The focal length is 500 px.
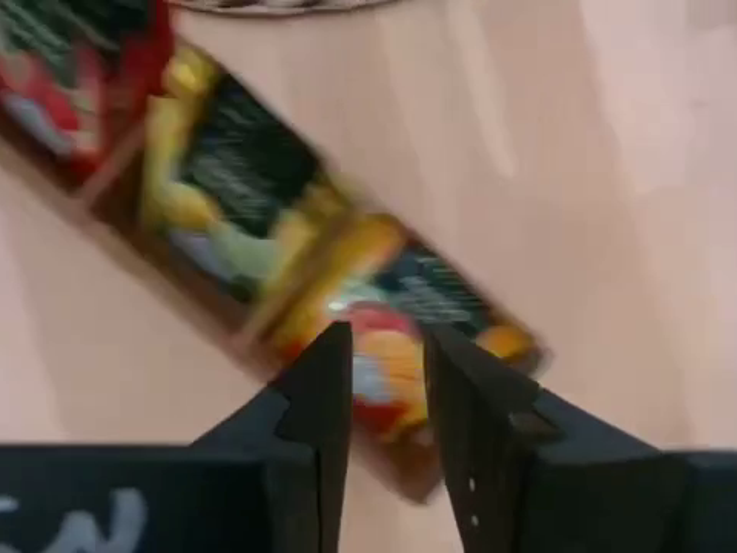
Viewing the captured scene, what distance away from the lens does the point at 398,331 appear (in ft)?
0.548

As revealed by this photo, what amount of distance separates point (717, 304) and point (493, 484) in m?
0.221

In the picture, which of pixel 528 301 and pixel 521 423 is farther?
pixel 528 301

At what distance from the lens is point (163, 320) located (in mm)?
220

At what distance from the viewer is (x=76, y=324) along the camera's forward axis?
21.7 centimetres

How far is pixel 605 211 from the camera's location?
234mm

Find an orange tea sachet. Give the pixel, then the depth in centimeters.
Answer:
[390,334], 16.8 centimeters

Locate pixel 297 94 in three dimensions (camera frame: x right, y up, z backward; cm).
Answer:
(-3.2, 8.2, -22.3)

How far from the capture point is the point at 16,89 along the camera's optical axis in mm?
171

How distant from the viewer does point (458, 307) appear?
163 millimetres

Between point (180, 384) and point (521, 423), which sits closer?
point (521, 423)

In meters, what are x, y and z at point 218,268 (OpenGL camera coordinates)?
(-0.057, 0.003, -0.185)

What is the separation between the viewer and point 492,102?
9.04 inches

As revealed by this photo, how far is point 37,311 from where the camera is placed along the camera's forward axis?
21.5 cm

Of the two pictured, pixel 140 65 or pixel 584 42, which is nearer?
pixel 140 65

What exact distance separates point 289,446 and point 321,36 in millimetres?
208

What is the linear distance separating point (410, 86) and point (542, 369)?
14.1 cm

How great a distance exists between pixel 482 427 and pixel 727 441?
0.753 ft
